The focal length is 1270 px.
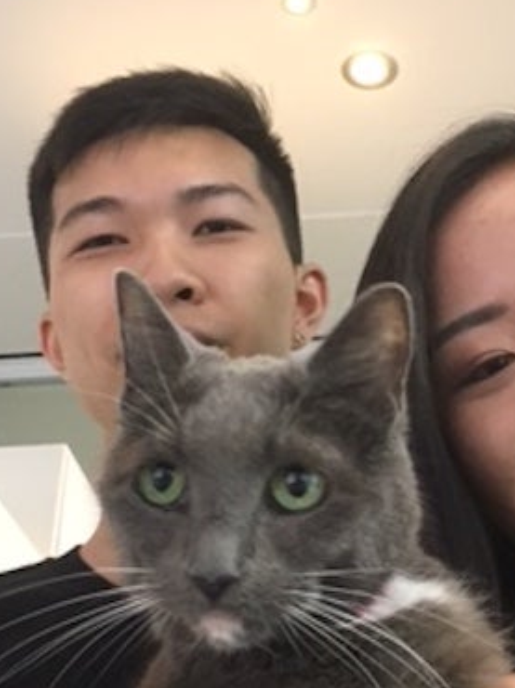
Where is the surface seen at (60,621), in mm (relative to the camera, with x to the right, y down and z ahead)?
(-198, 281, 1284)

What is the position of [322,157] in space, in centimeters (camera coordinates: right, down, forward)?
(18, -52, 358)

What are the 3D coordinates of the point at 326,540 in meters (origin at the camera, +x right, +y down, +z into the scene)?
(0.05, 0.14, 0.92)

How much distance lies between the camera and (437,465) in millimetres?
1117

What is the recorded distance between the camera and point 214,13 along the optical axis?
3176mm

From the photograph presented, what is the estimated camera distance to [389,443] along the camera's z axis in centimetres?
99

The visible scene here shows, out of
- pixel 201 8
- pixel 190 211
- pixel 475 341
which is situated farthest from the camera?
pixel 201 8

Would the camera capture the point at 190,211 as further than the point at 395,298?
Yes

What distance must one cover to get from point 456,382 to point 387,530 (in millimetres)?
217

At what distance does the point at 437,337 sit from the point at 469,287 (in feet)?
0.17

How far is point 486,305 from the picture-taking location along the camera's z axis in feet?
3.62

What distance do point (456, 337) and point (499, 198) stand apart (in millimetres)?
143

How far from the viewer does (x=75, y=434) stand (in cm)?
446

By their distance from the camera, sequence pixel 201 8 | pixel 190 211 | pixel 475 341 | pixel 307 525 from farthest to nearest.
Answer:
pixel 201 8 → pixel 190 211 → pixel 475 341 → pixel 307 525

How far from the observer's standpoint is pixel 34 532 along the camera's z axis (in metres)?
3.19

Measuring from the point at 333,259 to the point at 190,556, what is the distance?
10.2 feet

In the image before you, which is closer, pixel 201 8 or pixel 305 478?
pixel 305 478

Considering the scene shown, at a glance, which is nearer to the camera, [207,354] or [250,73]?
[207,354]

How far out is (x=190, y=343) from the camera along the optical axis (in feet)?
3.47

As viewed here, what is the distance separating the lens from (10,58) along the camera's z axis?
330 cm

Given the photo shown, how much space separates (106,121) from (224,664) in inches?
31.6

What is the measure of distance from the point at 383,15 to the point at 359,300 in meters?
2.34

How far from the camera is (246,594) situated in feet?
2.83
